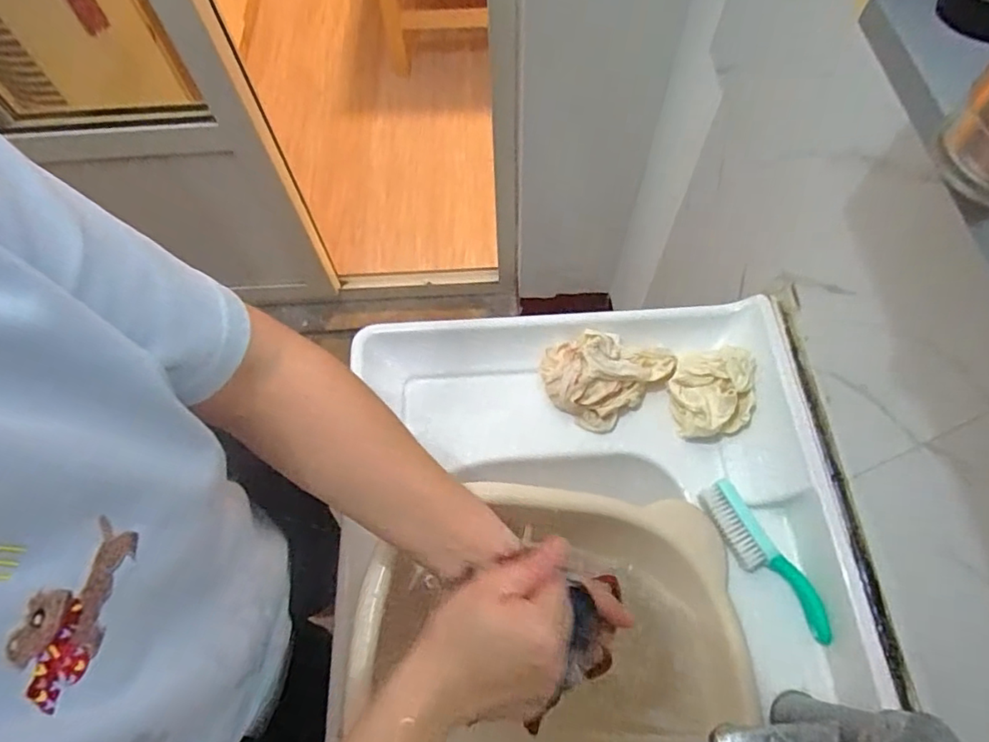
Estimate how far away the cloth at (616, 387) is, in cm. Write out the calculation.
Edges: (539, 370), (675, 370)
Actual size across the line of sight ≈ 14.6 cm
Size in pixels = 675 - 539 = 136 px
Focal length ≈ 560 px
Distance = focal length × actual size / size in pixels = 560 × 14.6 / 136 = 60.1 cm
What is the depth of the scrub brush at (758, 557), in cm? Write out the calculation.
Edges: (705, 488), (830, 644)
Actual size across the line of sight ≈ 18.8 cm
Size in pixels = √((830 - 705)² + (644 - 488)²) = 200 px
Distance = focal length × actual size / size in pixels = 560 × 18.8 / 200 = 52.6 cm
